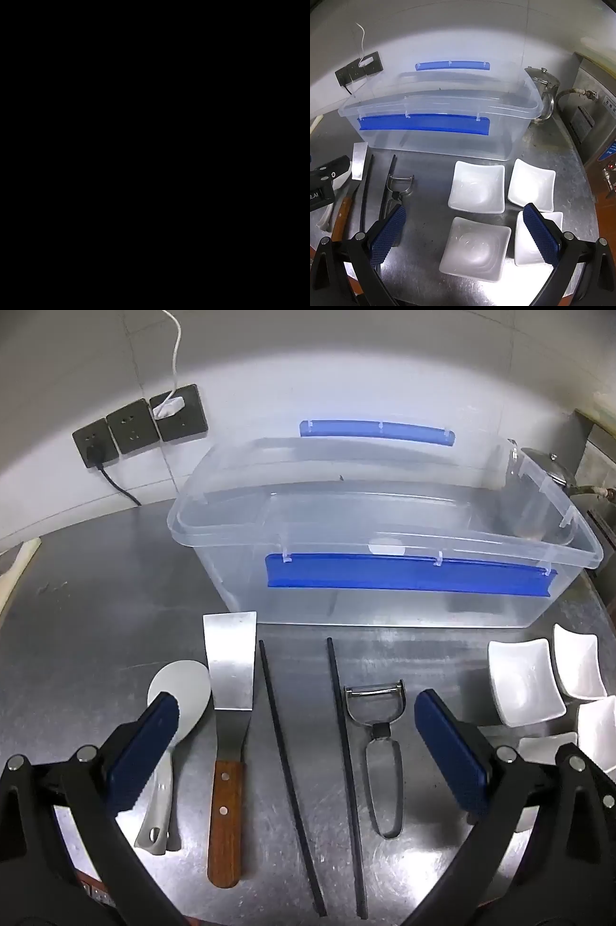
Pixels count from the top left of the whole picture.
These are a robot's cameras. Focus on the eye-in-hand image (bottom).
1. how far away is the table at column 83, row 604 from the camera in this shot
35.6 cm
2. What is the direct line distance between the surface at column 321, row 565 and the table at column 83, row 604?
38.4 cm
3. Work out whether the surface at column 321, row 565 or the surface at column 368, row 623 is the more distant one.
the surface at column 368, row 623
